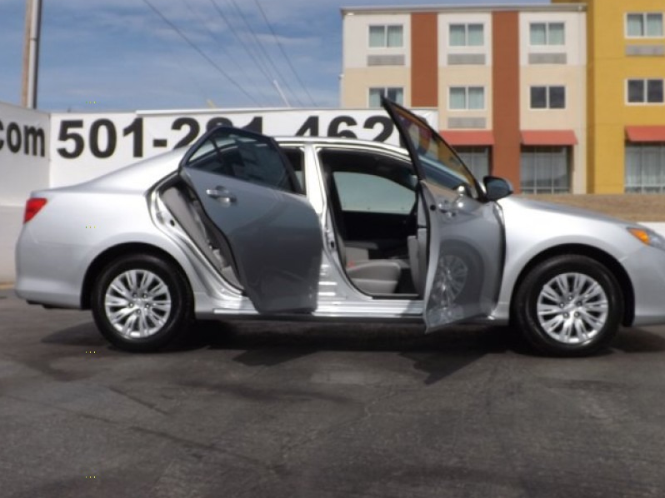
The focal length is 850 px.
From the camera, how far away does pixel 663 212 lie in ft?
85.9

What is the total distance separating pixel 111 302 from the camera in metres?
6.39

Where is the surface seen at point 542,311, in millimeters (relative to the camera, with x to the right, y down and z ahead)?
(1507, 451, 6095)

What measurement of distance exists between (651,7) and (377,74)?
1182 centimetres

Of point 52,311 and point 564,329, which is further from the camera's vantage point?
point 52,311

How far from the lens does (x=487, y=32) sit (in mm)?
37340

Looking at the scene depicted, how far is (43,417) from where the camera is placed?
454 cm

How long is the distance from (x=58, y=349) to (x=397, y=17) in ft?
109

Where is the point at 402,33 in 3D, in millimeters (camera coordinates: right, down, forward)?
(3105, -9492, 37678)

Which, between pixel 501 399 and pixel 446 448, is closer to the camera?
pixel 446 448

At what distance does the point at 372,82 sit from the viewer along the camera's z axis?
37747mm

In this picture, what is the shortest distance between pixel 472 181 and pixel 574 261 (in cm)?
93

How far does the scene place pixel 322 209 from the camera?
6.27m

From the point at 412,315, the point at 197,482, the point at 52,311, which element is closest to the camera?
the point at 197,482

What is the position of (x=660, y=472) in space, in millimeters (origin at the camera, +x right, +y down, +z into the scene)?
(1379, 941, 3566)

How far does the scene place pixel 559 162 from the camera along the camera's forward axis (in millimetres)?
37780

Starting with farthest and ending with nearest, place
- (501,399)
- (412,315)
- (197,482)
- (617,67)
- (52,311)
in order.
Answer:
1. (617,67)
2. (52,311)
3. (412,315)
4. (501,399)
5. (197,482)

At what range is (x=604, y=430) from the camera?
13.8ft

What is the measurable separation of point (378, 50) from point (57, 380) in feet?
111

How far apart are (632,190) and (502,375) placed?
33.1m

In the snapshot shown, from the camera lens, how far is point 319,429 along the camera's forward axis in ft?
14.1

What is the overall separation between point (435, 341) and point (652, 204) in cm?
2258
